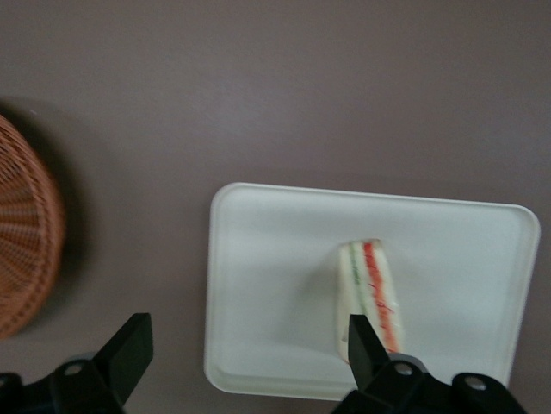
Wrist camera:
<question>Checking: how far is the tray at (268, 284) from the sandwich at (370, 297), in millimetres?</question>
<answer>Roughly 122 mm.</answer>
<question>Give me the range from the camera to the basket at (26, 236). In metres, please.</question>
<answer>I'd say 0.384 m.</answer>
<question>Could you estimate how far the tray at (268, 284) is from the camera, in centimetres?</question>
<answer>The camera is 40.6 cm from the tray at (268, 284).</answer>
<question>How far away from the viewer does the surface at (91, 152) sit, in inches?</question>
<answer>Its depth is about 15.0 in.</answer>
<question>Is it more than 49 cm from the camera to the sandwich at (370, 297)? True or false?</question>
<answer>False.</answer>
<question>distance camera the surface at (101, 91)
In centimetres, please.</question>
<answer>The camera is 37.2 cm from the surface at (101, 91).</answer>
